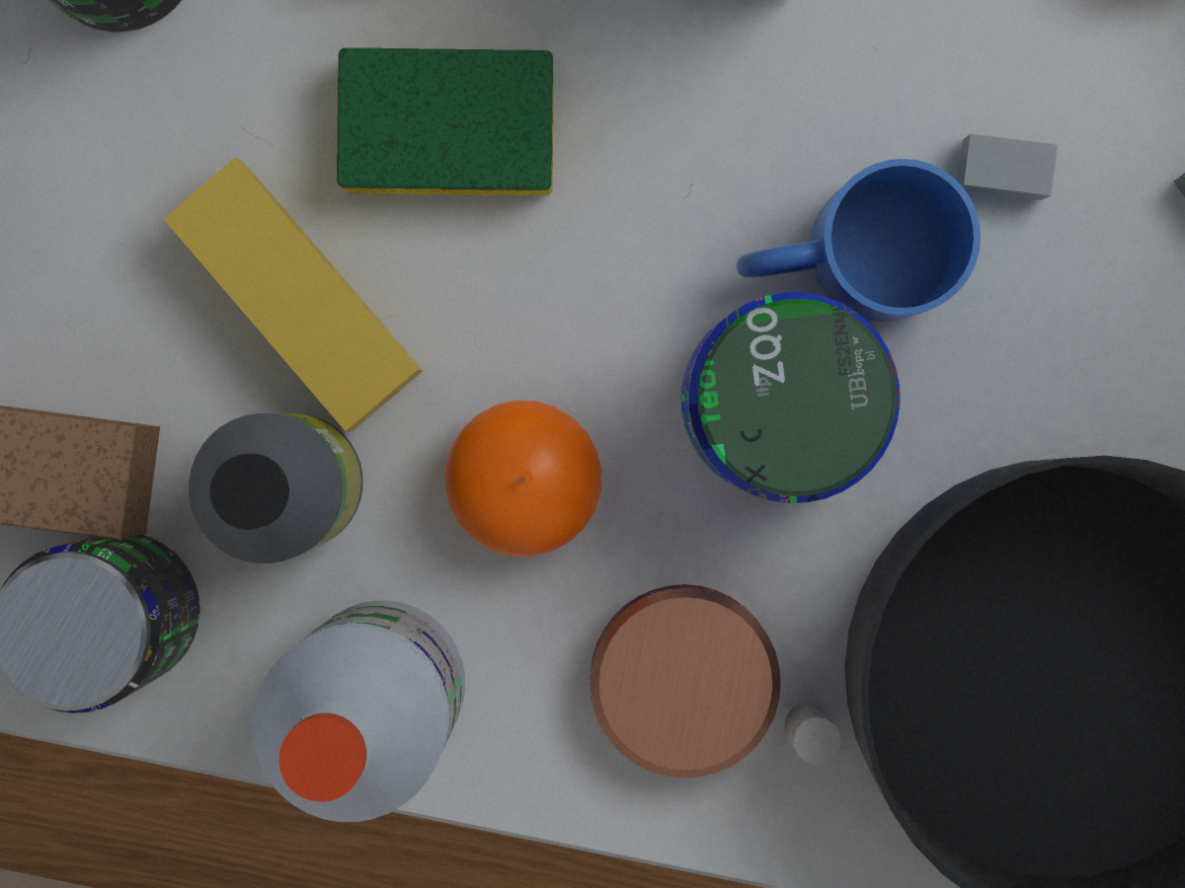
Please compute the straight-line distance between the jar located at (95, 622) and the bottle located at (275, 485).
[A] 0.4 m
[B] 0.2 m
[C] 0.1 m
[C]
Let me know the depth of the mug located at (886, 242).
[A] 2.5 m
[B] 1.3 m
[B]
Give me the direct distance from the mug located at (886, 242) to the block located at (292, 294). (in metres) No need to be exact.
0.3 m.
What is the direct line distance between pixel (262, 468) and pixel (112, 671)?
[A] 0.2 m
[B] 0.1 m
[B]
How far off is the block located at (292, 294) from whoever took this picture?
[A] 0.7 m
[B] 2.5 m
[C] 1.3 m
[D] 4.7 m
[C]
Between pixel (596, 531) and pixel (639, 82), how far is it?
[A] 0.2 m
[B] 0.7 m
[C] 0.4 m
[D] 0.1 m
[A]
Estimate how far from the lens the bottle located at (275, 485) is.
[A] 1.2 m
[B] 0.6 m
[A]
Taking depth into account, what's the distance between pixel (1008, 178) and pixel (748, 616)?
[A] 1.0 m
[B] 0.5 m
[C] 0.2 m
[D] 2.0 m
[C]
